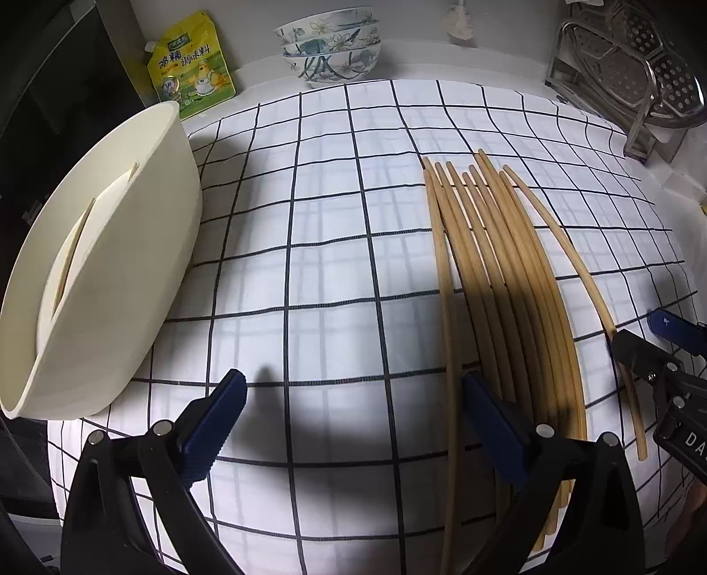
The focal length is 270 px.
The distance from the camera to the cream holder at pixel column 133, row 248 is 3.6 inches.
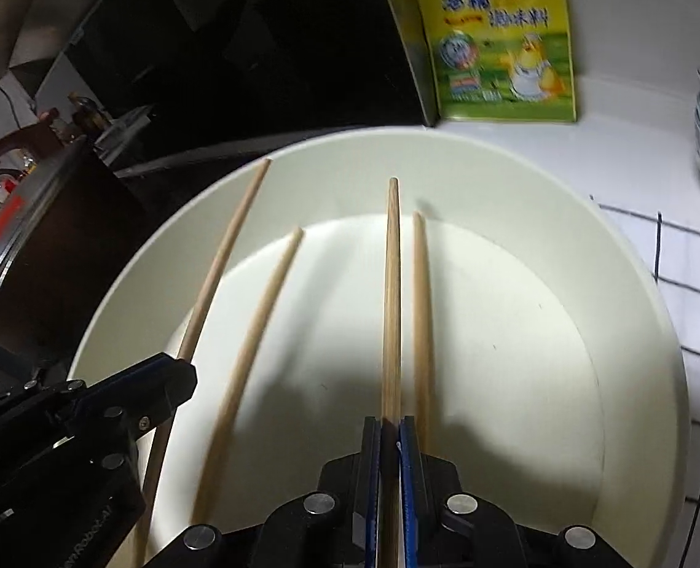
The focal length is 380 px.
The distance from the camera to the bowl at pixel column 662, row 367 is 3.2 inches.
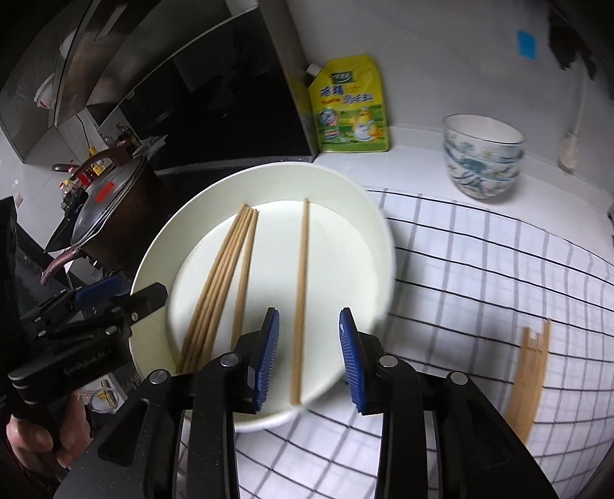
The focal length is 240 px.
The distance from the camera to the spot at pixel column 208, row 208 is 12.0 inches.
